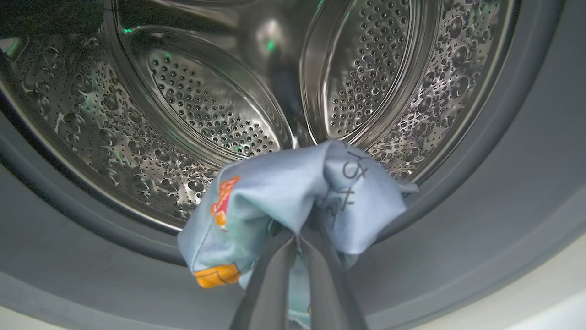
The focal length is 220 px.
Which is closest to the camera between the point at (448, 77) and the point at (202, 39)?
point at (448, 77)

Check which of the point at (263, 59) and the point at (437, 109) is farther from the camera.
point at (263, 59)

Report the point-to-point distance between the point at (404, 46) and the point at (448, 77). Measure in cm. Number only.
11.0

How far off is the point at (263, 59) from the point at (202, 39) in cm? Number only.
10.0

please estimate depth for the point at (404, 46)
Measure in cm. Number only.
35.6

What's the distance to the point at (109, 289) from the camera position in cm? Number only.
13.8

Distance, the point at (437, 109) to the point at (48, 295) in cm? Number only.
40.7

